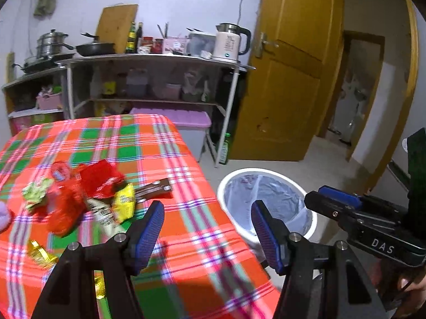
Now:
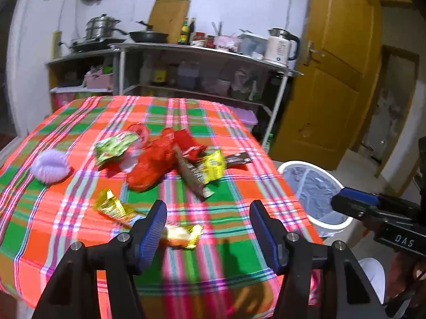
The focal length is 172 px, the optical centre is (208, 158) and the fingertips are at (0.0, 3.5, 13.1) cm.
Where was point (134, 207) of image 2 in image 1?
[57, 253]
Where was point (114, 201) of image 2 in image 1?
[38, 250]
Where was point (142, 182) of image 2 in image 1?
[59, 228]
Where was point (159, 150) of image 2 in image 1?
[68, 194]
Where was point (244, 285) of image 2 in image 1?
out of view
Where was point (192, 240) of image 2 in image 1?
[96, 290]
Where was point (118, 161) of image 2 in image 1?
[43, 206]
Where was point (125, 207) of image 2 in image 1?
[49, 254]
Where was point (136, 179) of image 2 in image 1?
[53, 226]
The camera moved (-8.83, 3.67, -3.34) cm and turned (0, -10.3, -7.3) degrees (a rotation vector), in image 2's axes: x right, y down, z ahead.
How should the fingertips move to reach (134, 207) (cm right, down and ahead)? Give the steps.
Match in image 1: (57, 253)
Lens distortion: too large to triangulate
Depth ≈ 19.8 cm
Right of the camera ≈ -9.4 cm
Down from the camera ≈ 6.2 cm
From the fingertips = (right, down, depth) - fingertips = (-9.4, 6.2, 19.8) - (0.0, 3.5, 13.1) = (-9.4, 2.7, 6.7) cm
If I closed now, would that point be between the fingertips? no
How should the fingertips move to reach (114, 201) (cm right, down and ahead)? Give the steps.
Match in image 1: (38, 250)
Lens distortion: too large to triangulate
Depth ≈ 17.5 cm
Right of the camera ≈ -11.1 cm
Down from the camera ≈ 5.1 cm
From the fingertips = (right, down, depth) - fingertips = (-11.1, 5.1, 17.5) - (0.0, 3.5, 13.1) = (-11.1, 1.6, 4.4) cm
If I closed now, would that point be between the fingertips? no
